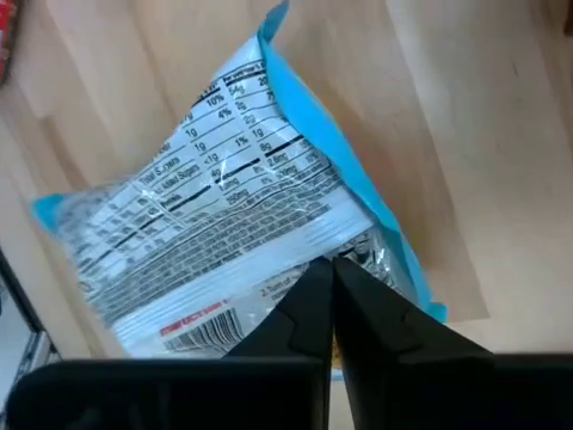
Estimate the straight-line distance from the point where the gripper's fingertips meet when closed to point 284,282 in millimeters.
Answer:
24

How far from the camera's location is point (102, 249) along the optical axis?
0.140m

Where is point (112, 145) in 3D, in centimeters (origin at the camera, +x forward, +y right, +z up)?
(18.1, -7.9, 3.2)

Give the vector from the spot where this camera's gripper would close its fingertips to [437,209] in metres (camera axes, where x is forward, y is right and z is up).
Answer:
(0.015, 0.033, 0.020)

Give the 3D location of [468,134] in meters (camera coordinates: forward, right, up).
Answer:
(0.112, 0.053, 0.024)

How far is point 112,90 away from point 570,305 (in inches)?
7.41

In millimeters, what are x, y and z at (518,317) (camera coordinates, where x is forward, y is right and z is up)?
(122, 75, -33)

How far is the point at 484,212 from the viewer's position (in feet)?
0.383

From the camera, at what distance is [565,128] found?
0.101m

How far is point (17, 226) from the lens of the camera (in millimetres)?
241

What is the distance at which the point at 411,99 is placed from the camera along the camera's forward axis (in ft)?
0.381

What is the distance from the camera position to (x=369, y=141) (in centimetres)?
12.6

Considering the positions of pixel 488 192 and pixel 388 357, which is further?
pixel 488 192

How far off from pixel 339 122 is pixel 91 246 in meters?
0.097

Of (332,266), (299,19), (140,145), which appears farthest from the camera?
(140,145)

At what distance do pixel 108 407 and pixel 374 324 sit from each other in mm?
48

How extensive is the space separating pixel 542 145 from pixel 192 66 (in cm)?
12.0

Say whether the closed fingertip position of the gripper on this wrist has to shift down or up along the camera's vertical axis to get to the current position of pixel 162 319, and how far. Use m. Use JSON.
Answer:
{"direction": "down", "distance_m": 0.019}

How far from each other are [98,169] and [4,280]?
14.6 centimetres

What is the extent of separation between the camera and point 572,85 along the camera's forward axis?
0.318 feet

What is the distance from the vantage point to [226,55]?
0.140 m

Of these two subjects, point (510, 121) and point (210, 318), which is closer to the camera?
point (510, 121)

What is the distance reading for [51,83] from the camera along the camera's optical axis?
18.6cm

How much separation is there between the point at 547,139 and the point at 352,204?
0.184 ft

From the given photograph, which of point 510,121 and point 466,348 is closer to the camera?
point 466,348

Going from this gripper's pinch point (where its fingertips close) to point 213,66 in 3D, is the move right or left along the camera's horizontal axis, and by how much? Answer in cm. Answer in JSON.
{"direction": "left", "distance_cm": 4.2}

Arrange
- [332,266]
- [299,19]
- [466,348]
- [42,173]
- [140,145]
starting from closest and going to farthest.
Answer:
1. [466,348]
2. [332,266]
3. [299,19]
4. [140,145]
5. [42,173]
